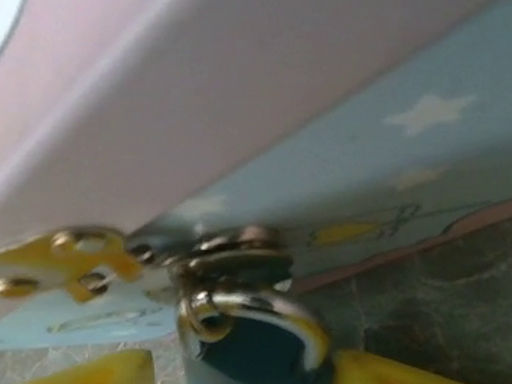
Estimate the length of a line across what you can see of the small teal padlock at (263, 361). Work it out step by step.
Real size: about 2.6 cm
Opposite edges: (179, 333), (329, 383)
Size in pixels = sqrt((329 - 179)^2 + (383 - 333)^2) = 158 px
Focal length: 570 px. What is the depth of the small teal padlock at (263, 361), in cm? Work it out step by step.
Depth = focal length * real size / size in pixels = 570 * 2.6 / 158 = 9.4 cm
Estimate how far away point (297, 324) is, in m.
0.077
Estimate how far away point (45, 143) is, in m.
0.043
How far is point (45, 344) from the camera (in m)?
0.127
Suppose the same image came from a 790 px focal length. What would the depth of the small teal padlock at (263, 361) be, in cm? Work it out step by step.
Depth = focal length * real size / size in pixels = 790 * 2.6 / 158 = 13.0 cm
